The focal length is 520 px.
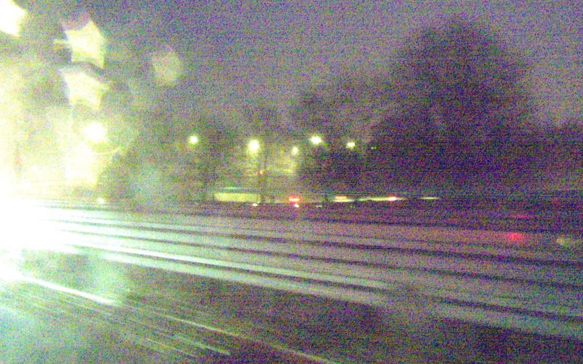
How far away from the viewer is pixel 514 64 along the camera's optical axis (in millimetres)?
32737

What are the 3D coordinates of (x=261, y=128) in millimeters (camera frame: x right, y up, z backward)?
(-4467, 7864, -79110)

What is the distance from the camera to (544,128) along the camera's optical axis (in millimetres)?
31746

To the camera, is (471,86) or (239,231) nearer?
(239,231)

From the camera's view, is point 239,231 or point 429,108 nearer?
point 239,231

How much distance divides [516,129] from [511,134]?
373cm

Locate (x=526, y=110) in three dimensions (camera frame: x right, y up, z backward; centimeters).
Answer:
(1523, 451, -3270)

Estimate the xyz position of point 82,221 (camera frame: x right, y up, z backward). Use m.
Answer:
(-2.83, -0.52, -7.29)

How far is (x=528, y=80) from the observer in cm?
3067

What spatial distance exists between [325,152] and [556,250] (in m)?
32.7

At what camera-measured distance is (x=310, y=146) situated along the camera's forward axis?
36.0 metres

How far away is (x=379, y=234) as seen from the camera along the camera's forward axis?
12.6 feet

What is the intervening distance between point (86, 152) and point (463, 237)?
67.3 metres

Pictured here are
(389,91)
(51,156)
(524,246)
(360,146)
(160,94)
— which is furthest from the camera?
(51,156)

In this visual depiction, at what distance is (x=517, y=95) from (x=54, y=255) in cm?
2868

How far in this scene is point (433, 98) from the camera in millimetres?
35149

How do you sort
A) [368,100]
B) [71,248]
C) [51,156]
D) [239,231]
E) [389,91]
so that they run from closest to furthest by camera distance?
1. [239,231]
2. [71,248]
3. [389,91]
4. [368,100]
5. [51,156]

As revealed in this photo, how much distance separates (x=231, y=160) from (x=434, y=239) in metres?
51.4

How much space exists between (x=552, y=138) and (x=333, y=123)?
1489 cm

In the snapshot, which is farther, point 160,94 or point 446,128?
point 446,128

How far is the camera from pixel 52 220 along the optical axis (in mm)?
7864

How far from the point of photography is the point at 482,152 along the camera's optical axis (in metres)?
36.0

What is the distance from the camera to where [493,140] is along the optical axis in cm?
2966
